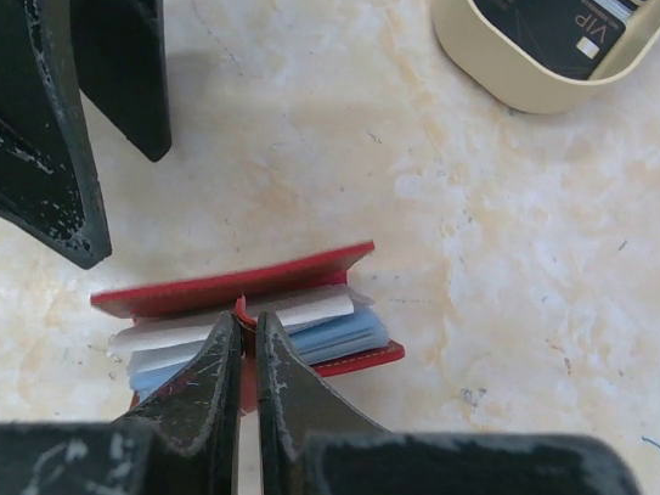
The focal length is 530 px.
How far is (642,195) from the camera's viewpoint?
30.6cm

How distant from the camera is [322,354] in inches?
7.45

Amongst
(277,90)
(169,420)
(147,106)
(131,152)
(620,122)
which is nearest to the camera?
(169,420)

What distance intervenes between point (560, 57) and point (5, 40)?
0.274 metres

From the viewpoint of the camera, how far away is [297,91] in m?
0.277

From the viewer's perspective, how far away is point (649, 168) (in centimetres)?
31.0

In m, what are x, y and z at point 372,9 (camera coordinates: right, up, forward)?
(0.022, 0.131, 0.294)

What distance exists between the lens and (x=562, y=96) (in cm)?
27.4

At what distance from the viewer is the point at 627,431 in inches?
11.01

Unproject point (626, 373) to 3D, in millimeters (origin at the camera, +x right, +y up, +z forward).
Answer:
(150, -65, 285)

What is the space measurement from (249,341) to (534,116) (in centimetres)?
23.6

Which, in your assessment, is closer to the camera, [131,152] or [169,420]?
[169,420]

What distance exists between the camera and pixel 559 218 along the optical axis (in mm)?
293

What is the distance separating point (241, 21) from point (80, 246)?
0.173 meters

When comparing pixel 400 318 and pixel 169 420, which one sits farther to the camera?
pixel 400 318

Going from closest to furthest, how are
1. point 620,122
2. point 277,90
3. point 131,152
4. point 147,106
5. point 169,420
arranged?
point 169,420
point 147,106
point 131,152
point 277,90
point 620,122

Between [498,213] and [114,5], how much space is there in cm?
20.9

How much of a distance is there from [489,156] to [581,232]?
0.063 meters

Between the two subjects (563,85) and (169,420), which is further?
(563,85)

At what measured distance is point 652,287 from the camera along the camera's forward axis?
0.297 m

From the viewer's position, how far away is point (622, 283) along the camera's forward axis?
29.4 centimetres

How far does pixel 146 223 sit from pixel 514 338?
19.3cm

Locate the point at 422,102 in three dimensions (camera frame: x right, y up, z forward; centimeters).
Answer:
(4.8, 7.7, 29.0)
